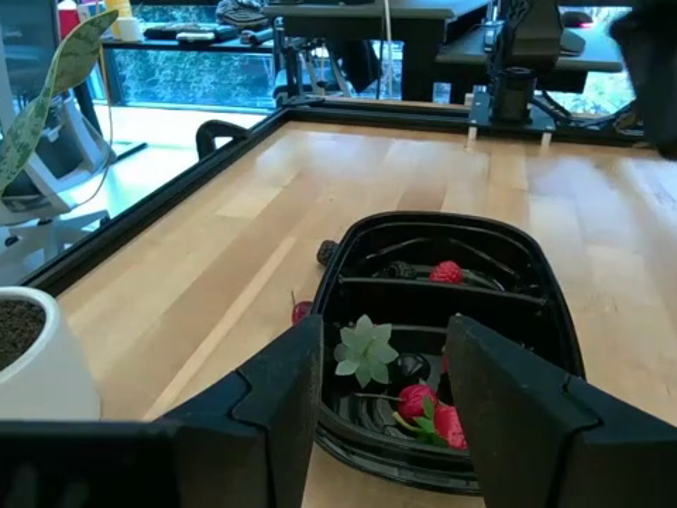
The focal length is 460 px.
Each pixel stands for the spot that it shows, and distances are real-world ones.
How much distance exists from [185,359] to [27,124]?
0.578 ft

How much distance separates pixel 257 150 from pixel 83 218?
5.207 feet

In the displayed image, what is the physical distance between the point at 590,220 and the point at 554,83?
514 millimetres

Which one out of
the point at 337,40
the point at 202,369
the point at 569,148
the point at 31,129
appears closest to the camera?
the point at 31,129

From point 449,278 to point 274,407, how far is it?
30.3cm

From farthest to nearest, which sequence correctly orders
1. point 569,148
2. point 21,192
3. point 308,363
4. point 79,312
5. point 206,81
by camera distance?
point 206,81
point 21,192
point 569,148
point 79,312
point 308,363

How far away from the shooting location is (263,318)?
13.54 inches

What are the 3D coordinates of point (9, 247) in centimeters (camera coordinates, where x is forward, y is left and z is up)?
(171.9, 124.1, 2.4)

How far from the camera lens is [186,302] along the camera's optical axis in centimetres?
36.2

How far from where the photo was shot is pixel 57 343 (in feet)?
0.761

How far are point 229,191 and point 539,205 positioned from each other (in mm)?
351

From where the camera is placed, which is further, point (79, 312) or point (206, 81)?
point (206, 81)

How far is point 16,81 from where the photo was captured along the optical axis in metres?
1.348

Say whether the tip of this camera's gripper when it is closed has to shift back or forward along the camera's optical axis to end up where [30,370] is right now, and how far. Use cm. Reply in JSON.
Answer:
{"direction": "forward", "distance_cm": 10.4}

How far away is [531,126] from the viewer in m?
0.664

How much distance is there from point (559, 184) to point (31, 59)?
5.197 ft

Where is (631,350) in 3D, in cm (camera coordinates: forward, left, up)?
(30.8, -20.1, -6.6)

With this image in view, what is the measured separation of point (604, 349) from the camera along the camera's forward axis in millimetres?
310

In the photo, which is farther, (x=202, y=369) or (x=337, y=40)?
(x=337, y=40)

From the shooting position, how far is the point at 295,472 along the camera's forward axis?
0.078m

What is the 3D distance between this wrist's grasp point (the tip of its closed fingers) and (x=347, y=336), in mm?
176

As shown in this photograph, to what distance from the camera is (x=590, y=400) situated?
65 mm

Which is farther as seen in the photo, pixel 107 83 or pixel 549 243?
pixel 107 83

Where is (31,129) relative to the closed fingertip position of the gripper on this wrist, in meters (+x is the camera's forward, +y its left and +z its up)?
(0.075, 0.134, 0.070)

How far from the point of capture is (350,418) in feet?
0.855

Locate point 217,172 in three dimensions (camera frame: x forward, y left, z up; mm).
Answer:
(580, 152, 102)

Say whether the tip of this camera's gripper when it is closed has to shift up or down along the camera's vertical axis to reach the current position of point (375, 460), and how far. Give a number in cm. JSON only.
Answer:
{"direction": "down", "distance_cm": 7.0}
